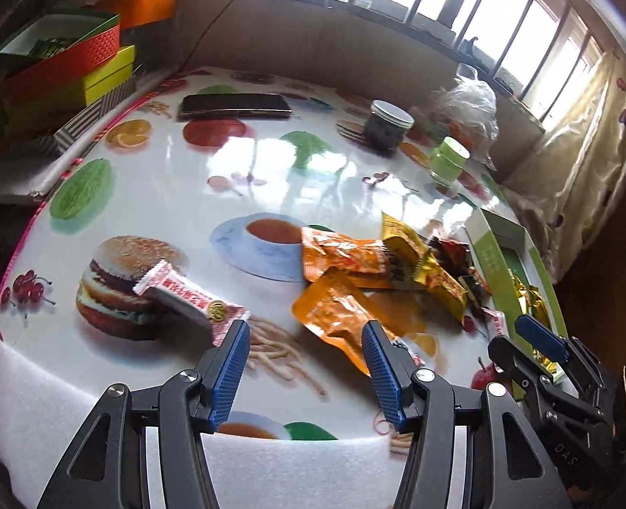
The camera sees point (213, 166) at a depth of 24.1 centimetres.
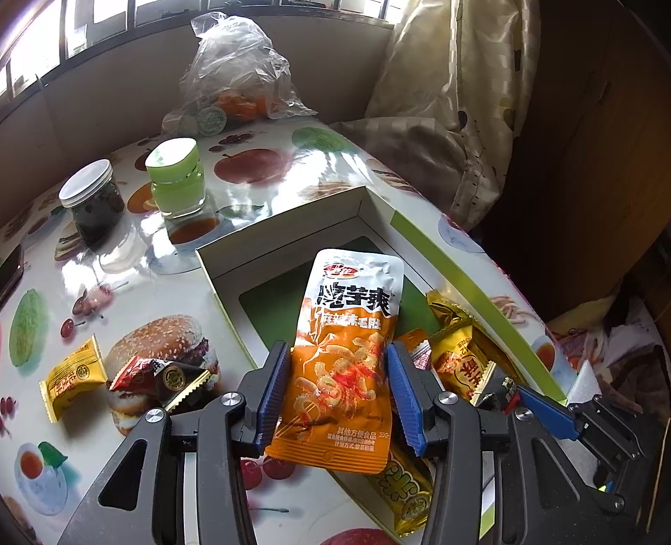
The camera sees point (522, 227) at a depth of 69.5 centimetres.
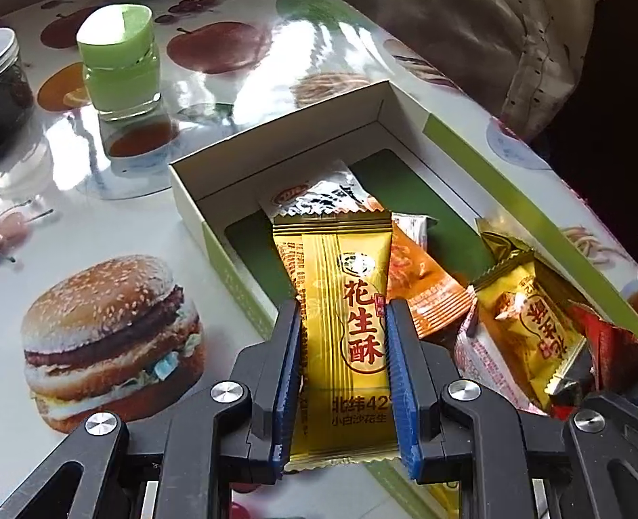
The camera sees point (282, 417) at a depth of 7.9 centimetres.
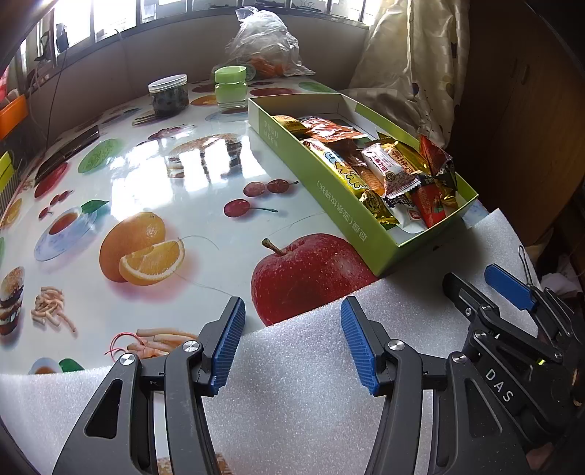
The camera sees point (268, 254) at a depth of 14.9 centimetres.
